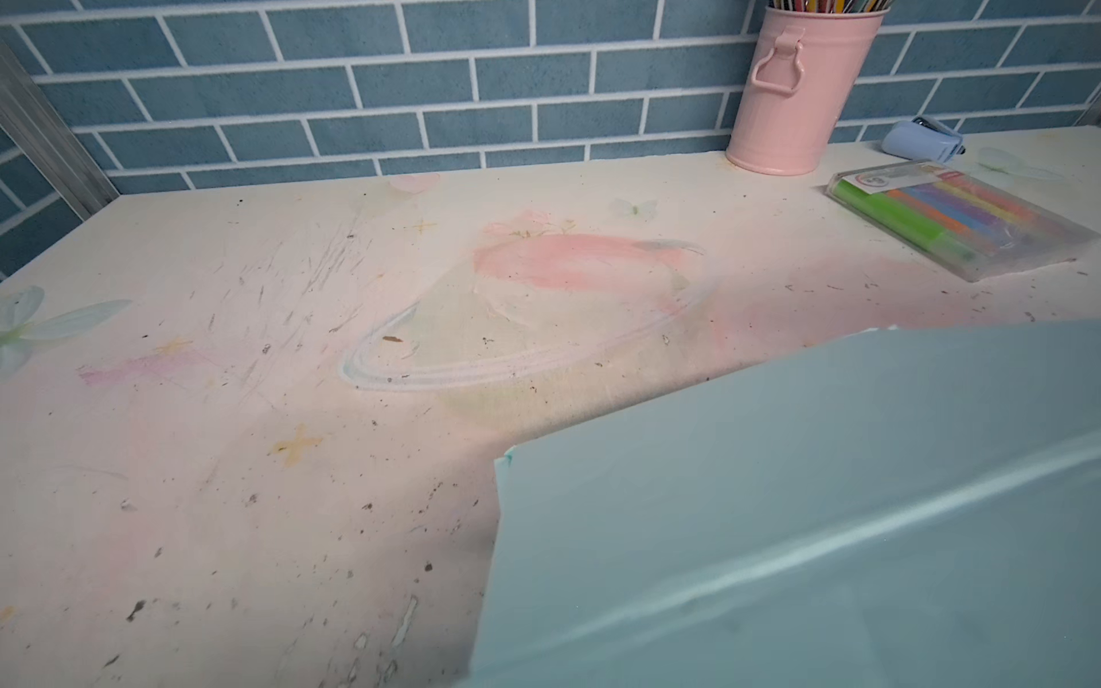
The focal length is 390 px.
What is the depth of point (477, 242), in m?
0.33
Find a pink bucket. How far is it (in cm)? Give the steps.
Location: (812, 49)
Edge pixels: (750, 71), (846, 98)
Size in the image = sqrt((846 - 750)^2 + (98 - 71)^2) = 100 px
True size ≈ 8.8 cm
Depth = focal length * true size / size in the image = 390 * 8.8 / 100 = 34.3 cm
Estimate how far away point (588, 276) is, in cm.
29.4
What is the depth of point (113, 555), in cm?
17.0
